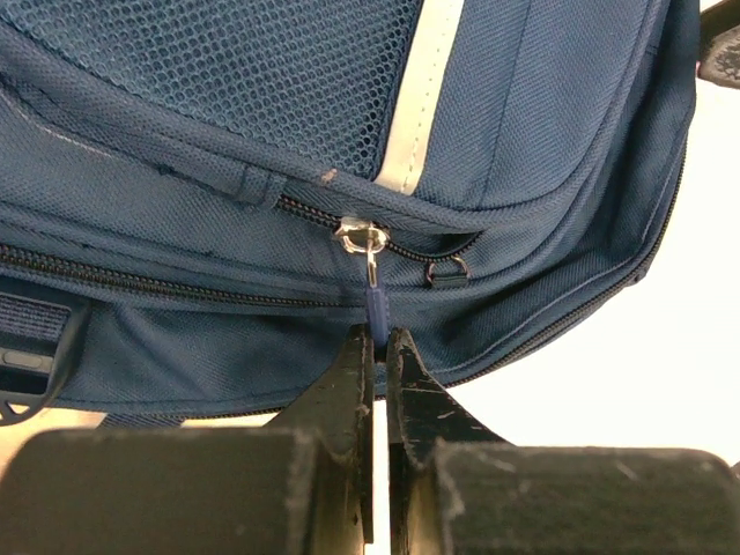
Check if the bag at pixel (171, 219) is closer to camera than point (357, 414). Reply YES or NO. NO.
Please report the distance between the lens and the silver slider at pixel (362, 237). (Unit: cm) 12.1
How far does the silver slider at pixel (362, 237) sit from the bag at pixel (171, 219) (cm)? 4.4
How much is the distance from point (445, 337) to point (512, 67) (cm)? 8.5
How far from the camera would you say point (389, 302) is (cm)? 14.8
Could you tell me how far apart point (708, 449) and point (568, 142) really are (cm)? 25.6
